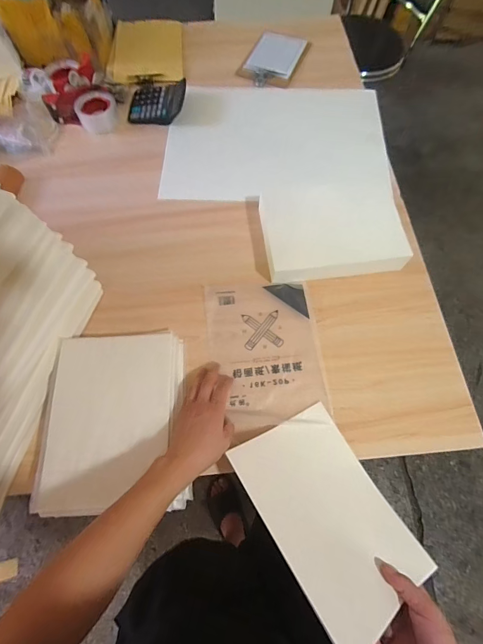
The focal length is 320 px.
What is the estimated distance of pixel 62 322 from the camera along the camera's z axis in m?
0.55

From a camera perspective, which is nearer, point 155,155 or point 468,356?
point 155,155

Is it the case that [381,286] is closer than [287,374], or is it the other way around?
[287,374]

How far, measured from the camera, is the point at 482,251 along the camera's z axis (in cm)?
161.9

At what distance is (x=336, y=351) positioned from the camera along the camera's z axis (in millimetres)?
582

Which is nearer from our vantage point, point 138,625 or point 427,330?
point 138,625

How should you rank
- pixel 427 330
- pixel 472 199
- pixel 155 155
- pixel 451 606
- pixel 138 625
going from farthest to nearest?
pixel 472 199 → pixel 451 606 → pixel 155 155 → pixel 427 330 → pixel 138 625

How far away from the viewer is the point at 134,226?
71.9cm

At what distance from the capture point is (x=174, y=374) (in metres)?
0.54

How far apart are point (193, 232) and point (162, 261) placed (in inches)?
3.69

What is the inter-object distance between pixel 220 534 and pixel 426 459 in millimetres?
831

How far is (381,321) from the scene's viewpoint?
609 millimetres

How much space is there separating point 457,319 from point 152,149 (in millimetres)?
1435

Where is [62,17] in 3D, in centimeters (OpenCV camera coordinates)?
(-42.9, -73.1, 77.2)

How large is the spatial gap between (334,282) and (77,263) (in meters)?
0.47

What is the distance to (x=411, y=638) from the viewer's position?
381 millimetres

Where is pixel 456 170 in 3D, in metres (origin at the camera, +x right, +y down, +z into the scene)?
(1.147, -0.812, 1.719)

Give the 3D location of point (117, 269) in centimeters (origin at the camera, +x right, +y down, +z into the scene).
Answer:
(-26.7, -11.4, 69.5)

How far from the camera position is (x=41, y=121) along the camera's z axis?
79.5 cm

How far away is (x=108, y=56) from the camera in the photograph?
876mm

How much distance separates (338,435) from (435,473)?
1.01 meters

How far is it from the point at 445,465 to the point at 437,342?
970 millimetres

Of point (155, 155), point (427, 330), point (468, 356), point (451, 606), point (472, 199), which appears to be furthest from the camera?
point (472, 199)
